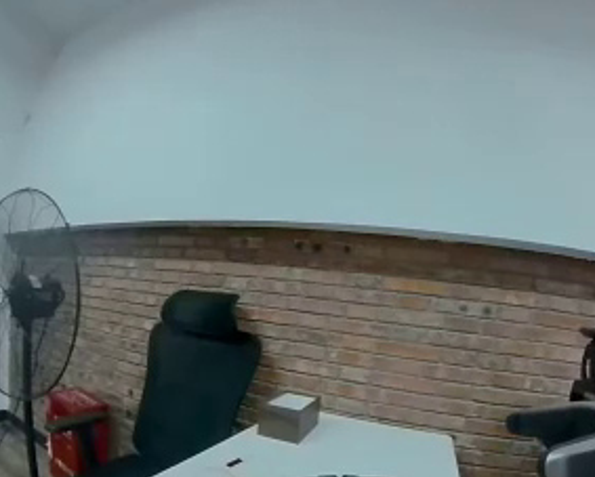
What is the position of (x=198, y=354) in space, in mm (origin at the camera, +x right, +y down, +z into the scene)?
(-387, 427, 1143)

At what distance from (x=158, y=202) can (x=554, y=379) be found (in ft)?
5.595

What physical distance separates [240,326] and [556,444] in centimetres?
115.7

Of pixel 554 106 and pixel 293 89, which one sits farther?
pixel 293 89

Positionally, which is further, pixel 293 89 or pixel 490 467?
pixel 293 89

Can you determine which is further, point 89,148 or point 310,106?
point 89,148

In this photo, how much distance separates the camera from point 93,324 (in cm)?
155.7

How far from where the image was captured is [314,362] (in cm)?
110.5

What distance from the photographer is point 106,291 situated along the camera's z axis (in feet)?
5.159

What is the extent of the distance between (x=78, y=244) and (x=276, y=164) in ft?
4.406

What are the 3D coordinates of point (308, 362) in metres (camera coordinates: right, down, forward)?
(0.034, 0.456, 1.112)

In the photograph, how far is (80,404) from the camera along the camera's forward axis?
1.270m

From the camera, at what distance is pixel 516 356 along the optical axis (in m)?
0.868

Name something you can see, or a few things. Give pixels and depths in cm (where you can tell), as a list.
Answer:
- black office chair (179,389): 109.6 cm
- standing fan (17,295)

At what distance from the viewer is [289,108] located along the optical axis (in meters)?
1.276

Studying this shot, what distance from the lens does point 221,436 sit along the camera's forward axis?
972 mm

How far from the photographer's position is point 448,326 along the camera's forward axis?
97.8 cm

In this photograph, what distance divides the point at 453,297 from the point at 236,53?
142.9 cm
